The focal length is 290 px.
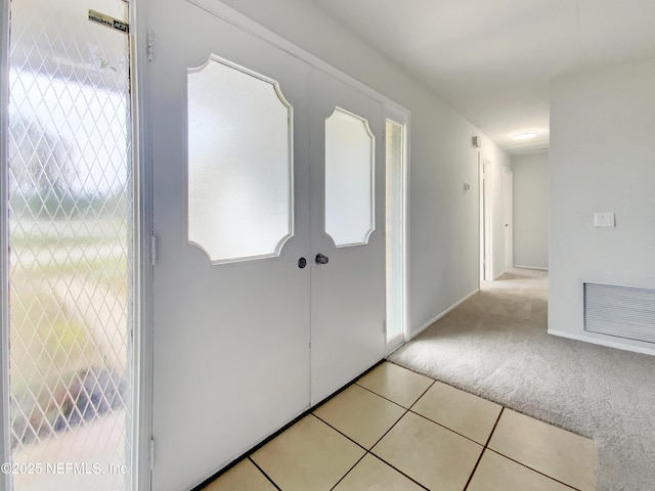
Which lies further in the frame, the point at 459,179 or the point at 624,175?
the point at 459,179

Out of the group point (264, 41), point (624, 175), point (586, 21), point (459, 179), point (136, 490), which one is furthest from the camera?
point (459, 179)

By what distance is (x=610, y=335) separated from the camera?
2.64 metres

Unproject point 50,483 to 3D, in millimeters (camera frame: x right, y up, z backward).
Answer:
(-950, -817, -988)

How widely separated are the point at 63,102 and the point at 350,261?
1.63 metres

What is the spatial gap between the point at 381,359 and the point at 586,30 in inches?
113

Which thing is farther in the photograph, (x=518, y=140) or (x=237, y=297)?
(x=518, y=140)

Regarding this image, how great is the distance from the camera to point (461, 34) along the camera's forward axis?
2.09 meters

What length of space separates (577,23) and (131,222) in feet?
9.82

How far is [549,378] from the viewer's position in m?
2.10

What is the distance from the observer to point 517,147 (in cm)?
555

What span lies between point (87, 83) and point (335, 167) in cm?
127

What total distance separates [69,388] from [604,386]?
3031 millimetres

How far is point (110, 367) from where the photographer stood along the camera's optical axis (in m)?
1.09

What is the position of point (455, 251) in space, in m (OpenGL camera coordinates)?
(1.64, -0.07, -3.67)

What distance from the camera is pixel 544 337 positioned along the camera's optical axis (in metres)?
2.83

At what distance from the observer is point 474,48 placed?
89.7 inches

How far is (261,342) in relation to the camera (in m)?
1.51

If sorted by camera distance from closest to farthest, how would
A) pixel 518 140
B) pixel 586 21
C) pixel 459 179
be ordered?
1. pixel 586 21
2. pixel 459 179
3. pixel 518 140

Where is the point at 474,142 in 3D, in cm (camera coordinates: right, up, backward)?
(209, 146, -409)

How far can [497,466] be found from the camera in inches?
54.1

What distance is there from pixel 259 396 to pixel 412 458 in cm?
83

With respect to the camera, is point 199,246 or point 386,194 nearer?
point 199,246
